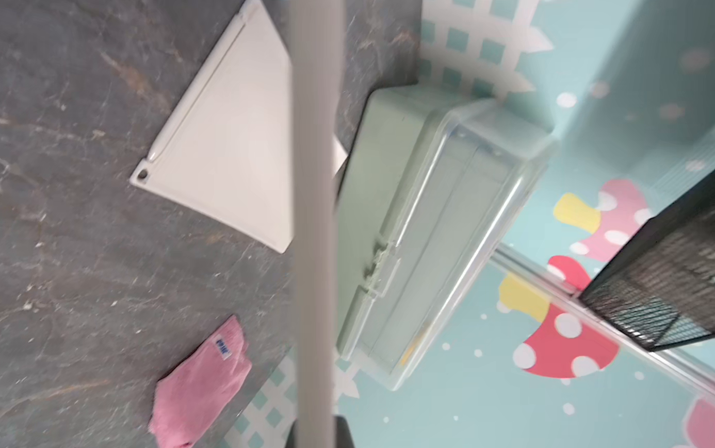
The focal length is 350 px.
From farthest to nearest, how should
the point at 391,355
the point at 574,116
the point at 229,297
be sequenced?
1. the point at 391,355
2. the point at 574,116
3. the point at 229,297

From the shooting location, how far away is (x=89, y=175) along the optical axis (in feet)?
0.715

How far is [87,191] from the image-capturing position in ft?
0.725

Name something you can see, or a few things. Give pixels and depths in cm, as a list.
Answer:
- pink cloth (198,387): 40.2 cm
- white panel (236,140): 30.0 cm

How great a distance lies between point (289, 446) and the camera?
0.072m

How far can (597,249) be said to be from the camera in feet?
1.984

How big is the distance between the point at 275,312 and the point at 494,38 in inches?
16.70

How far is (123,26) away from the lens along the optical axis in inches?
7.95

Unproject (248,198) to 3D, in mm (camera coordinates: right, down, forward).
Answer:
(-111, -24, 340)

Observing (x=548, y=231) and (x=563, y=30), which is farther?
(x=548, y=231)

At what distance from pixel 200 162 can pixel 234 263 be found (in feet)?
0.398

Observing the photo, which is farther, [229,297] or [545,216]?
[545,216]

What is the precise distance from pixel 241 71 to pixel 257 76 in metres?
0.018

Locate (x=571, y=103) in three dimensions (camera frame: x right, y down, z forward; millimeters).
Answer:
(258, -137, 471)

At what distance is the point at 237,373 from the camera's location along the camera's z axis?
45.7 centimetres

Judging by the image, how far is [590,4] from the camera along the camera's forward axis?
39.3 centimetres

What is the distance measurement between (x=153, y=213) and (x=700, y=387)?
2.799ft

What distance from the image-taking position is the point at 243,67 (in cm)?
27.7
